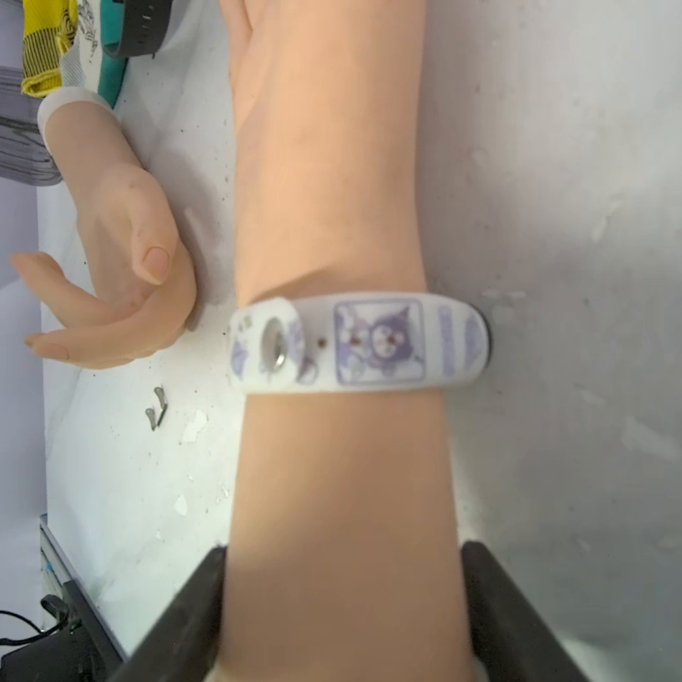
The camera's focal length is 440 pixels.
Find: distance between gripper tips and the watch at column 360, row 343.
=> About 0.050 m
